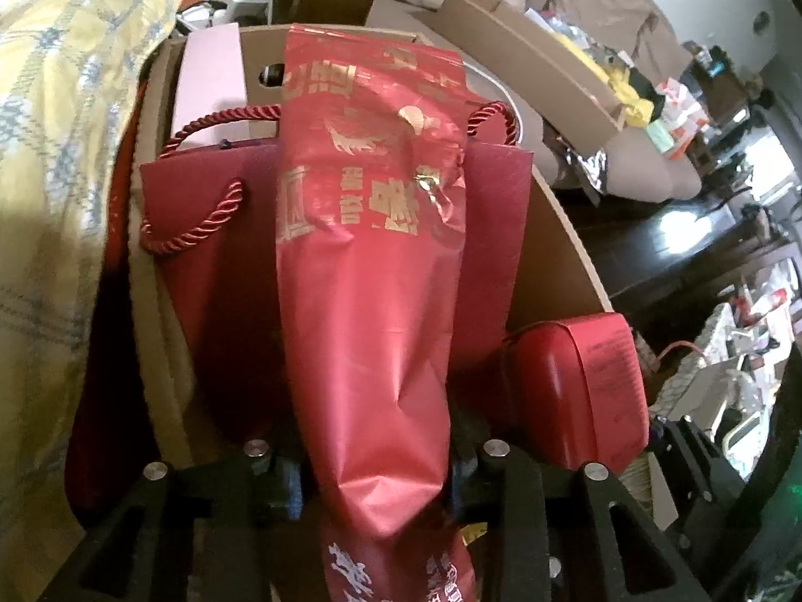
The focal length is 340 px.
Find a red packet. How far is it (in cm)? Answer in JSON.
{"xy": [372, 193], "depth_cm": 8.0}
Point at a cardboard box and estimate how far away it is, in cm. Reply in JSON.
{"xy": [486, 29], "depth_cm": 41.9}
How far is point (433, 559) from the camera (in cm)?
7.0
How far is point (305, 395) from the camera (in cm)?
7.2
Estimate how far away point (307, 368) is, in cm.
7.2
